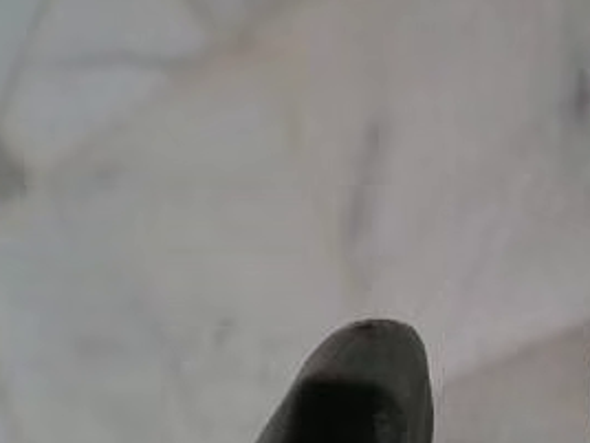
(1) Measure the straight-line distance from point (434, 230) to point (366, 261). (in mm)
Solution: roughly 62 millimetres
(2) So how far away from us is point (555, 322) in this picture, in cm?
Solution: roughly 65.0 centimetres
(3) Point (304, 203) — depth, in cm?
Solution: roughly 75.1 centimetres
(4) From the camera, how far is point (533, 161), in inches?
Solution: roughly 26.2 inches
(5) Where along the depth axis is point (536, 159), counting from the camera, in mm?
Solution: roughly 665 millimetres
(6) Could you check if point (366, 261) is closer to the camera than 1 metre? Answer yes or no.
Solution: yes
